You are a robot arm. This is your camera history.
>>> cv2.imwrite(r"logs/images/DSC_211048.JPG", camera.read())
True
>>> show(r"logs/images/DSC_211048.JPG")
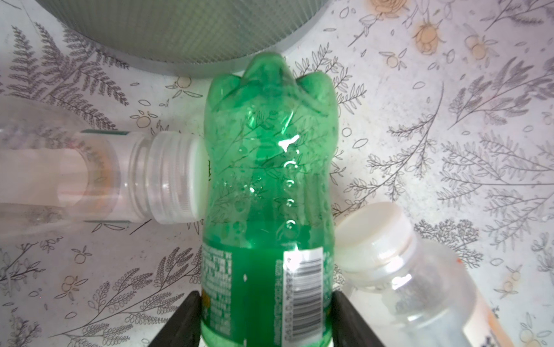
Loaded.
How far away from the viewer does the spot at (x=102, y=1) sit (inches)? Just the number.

3.2

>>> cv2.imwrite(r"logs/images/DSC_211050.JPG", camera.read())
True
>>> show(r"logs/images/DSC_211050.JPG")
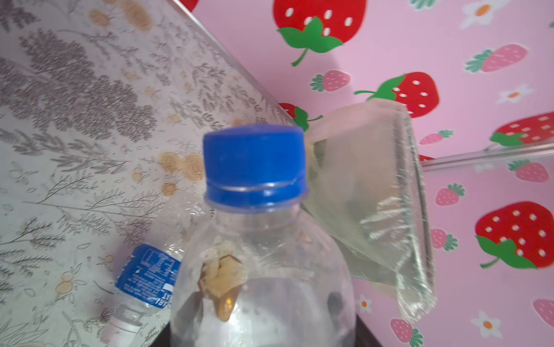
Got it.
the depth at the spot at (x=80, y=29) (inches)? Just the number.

10.0

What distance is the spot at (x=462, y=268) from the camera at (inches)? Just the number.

28.0

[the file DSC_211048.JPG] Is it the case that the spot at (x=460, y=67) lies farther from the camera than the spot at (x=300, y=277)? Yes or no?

Yes.

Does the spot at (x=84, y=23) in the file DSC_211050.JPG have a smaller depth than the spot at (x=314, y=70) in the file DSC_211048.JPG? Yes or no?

No.

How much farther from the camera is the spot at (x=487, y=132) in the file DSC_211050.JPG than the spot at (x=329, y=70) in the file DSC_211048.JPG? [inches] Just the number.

20.9

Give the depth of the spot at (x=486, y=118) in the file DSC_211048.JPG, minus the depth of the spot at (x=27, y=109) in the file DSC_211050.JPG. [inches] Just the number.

-2.0

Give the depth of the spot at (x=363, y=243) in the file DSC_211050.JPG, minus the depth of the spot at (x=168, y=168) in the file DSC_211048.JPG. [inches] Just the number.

6.2

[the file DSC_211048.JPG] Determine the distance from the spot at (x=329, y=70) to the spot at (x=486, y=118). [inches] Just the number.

4.5

